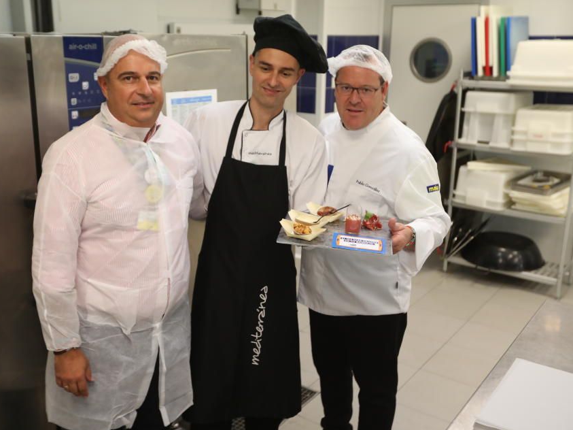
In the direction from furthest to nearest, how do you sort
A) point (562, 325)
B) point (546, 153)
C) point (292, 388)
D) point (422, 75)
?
1. point (422, 75)
2. point (546, 153)
3. point (292, 388)
4. point (562, 325)

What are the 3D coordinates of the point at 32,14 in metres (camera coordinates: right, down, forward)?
(-1.08, -0.85, 2.49)

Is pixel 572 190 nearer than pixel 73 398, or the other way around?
pixel 73 398

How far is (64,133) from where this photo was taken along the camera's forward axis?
6.13ft

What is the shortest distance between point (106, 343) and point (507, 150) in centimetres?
315

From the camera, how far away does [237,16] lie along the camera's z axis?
356 cm

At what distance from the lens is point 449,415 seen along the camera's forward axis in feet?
8.88

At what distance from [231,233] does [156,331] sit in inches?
14.0

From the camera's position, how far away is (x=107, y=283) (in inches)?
60.6

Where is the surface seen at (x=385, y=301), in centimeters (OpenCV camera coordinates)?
(33, 29, 201)

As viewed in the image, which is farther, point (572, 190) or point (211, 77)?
point (572, 190)

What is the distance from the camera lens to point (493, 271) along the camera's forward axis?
4.15m

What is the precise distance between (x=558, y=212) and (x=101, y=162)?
10.7 ft

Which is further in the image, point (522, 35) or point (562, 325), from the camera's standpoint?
point (522, 35)

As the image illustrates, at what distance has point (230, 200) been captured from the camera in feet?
5.80

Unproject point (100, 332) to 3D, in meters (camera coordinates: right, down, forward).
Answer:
(-0.49, 0.31, 1.56)

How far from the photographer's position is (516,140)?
3903mm

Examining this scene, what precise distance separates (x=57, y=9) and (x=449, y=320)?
8.98 ft

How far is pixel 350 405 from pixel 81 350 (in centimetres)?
117

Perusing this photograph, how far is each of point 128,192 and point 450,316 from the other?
267cm

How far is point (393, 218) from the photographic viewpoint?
1.84m

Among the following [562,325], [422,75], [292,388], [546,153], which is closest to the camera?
[562,325]

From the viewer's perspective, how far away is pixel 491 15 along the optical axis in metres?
3.90
